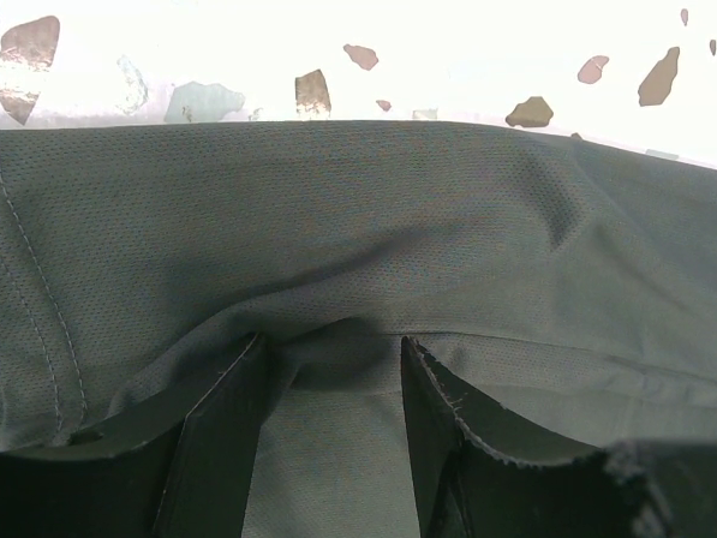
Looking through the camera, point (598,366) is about 0.19 metres away.
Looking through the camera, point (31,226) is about 0.12 metres away.
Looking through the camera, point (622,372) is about 0.20 metres away.
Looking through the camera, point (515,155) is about 0.15 metres away.
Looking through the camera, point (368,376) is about 0.16 metres away.
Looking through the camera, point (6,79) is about 0.12 metres away.
